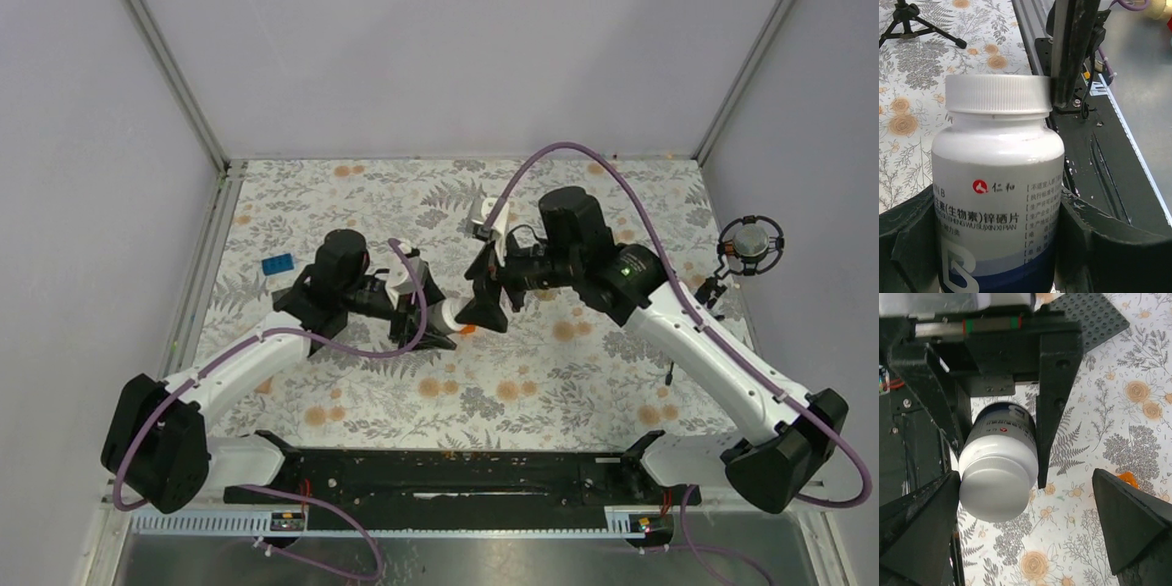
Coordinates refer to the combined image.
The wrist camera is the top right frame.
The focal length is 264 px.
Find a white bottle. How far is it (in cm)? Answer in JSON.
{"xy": [997, 177], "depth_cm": 8.1}
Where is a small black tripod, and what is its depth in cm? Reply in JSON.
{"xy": [906, 24], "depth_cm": 50.1}
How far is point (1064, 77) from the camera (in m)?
0.083
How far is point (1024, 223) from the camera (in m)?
0.087
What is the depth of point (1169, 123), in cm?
47.0
